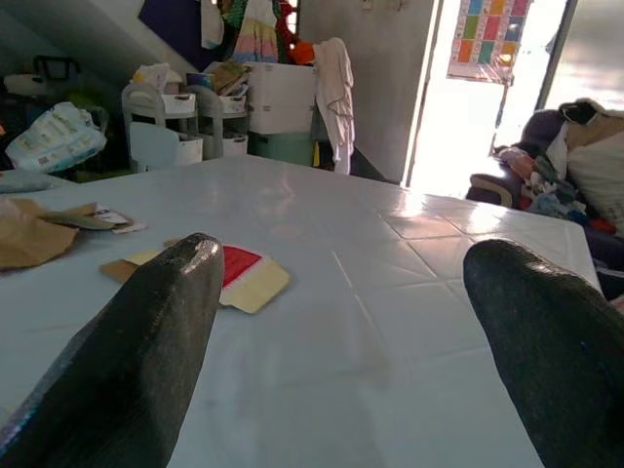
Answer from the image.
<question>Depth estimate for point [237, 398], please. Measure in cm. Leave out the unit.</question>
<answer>26.3</answer>
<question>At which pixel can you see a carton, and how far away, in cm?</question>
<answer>[238, 277], 38.3 centimeters</answer>
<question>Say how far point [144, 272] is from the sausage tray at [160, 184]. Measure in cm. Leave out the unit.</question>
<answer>No sausage tray visible</answer>
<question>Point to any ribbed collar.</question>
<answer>No ribbed collar in this image</answer>
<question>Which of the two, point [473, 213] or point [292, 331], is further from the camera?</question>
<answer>point [473, 213]</answer>
